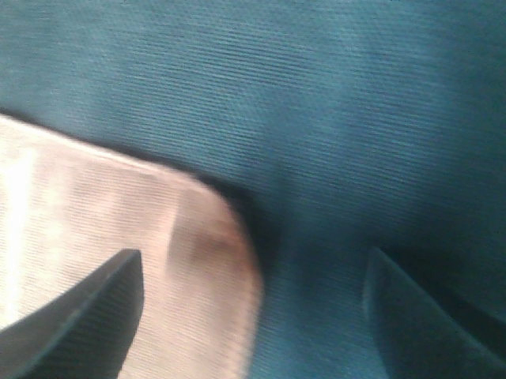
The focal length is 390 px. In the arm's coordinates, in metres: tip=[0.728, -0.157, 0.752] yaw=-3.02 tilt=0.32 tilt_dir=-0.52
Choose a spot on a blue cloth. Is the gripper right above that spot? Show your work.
Blue cloth: pixel (353, 114)
Going straight down, the gripper lands at: (262, 262)
Offset right in the image: about 0.027 m
Offset up in the image: about 0.050 m
Image right, in the arm's axes = (cos(yaw), sin(yaw)) = (cos(-3.02), sin(-3.02)) = (-0.993, -0.121)
Image up, in the arm's axes = (-sin(yaw), cos(yaw)) = (0.121, -0.993)
Move = offset right * image right + offset up * image up = 0.027 * (-0.993, -0.121) + 0.050 * (0.121, -0.993) = (-0.021, -0.053) m
Goal = tip + move = (0.728, -0.157) + (-0.021, -0.053) = (0.707, -0.210) m
Distance to move = sqrt((-0.021)^2 + (-0.053)^2) = 0.057 m
Lined up (within 0.02 m)? 0.057 >= 0.02, so no
